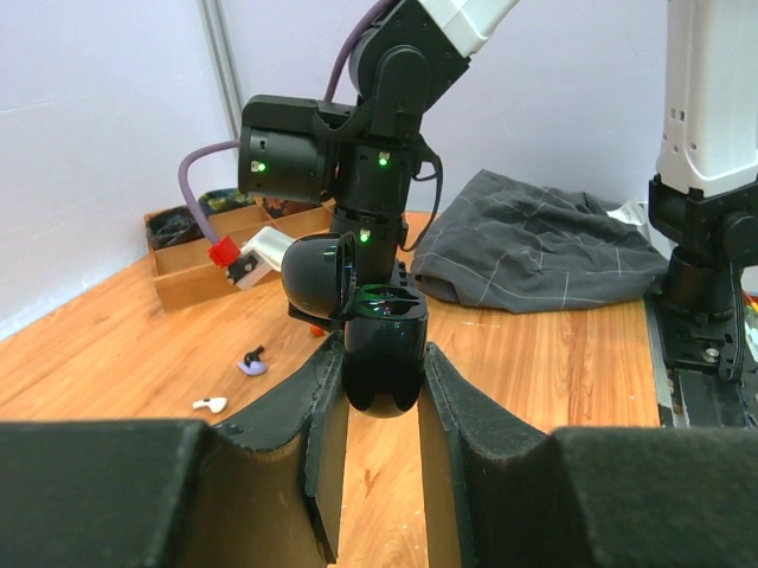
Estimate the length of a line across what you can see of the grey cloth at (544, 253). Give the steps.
Real size: about 26.3 cm
Endpoints: (431, 228), (654, 278)
Size in the image = sqrt((654 - 431)^2 + (278 - 228)^2) = 229 px
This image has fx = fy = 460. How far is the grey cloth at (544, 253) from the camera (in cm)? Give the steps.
Depth = focal length * real size / size in the image = 460 * 26.3 / 229 = 52.8 cm
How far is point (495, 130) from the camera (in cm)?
75.8
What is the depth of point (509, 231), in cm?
55.9
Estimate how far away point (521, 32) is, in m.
0.68
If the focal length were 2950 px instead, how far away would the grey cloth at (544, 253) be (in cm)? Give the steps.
Depth = focal length * real size / size in the image = 2950 * 26.3 / 229 = 338.8 cm
